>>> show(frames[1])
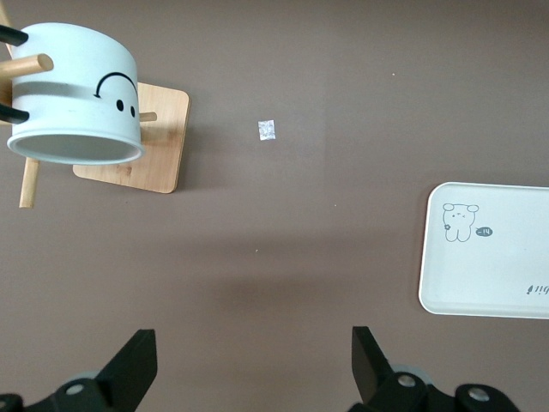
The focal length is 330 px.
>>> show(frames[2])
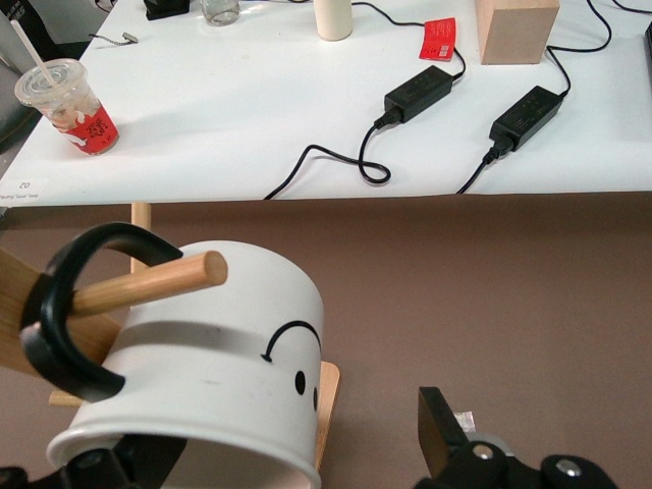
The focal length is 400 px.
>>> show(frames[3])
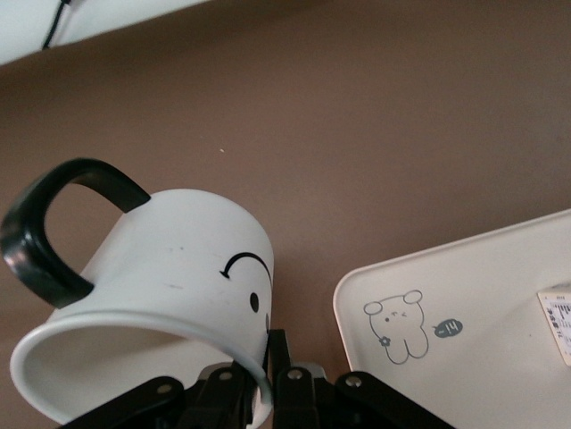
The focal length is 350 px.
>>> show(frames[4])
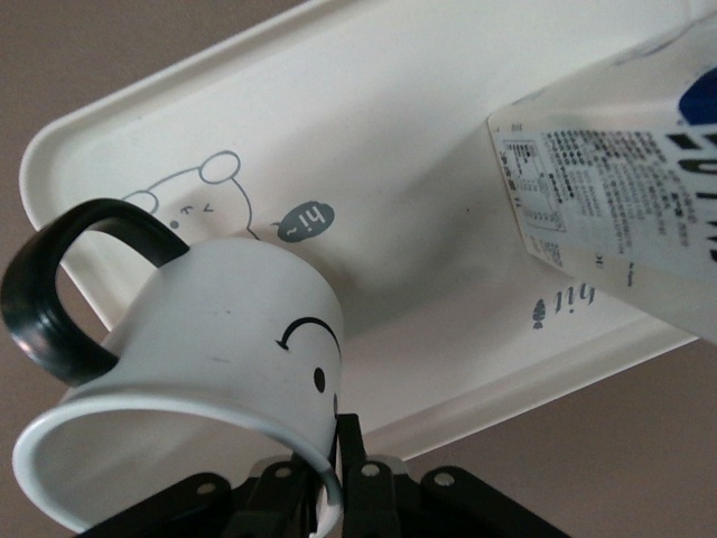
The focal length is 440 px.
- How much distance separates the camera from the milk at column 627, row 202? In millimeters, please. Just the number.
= 133
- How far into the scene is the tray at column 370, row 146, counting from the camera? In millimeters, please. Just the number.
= 194
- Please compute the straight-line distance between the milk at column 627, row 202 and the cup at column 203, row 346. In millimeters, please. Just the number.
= 134
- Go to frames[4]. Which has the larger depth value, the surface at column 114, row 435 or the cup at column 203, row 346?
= surface at column 114, row 435
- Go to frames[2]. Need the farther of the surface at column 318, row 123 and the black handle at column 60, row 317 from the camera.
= surface at column 318, row 123
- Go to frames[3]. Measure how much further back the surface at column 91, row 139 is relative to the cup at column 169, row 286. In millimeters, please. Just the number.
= 270
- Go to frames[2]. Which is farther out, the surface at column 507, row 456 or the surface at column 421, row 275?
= surface at column 421, row 275
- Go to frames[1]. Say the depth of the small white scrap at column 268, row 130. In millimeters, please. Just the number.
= 521
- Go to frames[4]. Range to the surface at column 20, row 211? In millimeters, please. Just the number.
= 192
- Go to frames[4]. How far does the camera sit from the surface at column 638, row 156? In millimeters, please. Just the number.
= 117
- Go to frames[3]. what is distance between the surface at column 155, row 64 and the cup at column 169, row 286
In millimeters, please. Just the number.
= 369
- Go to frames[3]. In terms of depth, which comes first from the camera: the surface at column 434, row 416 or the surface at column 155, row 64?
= surface at column 434, row 416
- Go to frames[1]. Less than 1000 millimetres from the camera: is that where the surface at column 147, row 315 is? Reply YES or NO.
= YES.
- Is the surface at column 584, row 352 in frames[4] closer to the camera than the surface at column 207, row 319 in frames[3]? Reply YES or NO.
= NO.
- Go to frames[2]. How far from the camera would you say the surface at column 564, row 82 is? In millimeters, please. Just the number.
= 604
